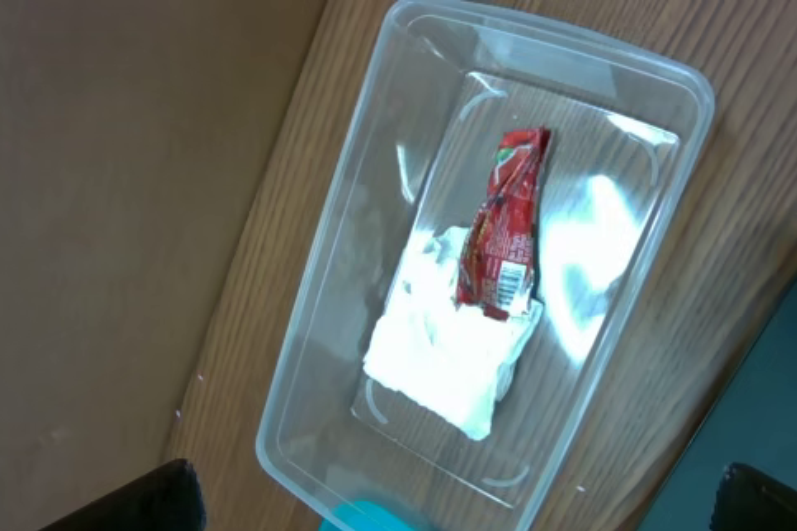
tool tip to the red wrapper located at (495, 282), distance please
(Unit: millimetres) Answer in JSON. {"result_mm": 267}
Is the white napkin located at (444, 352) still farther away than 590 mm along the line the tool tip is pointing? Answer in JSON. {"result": false}
